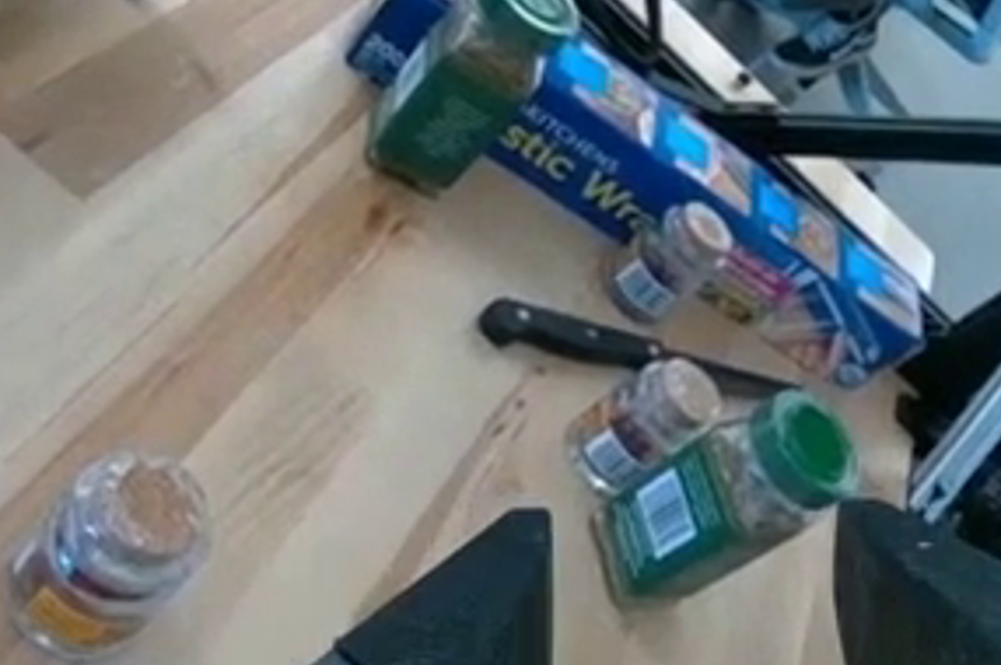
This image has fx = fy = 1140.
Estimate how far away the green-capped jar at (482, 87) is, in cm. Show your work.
Real size ~ 5.1 cm
Endpoints: (423, 40), (516, 114)
Size in pixels = sqrt((516 - 423)**2 + (114 - 40)**2) = 119 px
Distance from the camera = focal length * real size / size in pixels = 1140 * 5.1 / 119 = 48.9 cm
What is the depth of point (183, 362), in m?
0.397
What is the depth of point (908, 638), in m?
0.086
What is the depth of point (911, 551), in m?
0.091
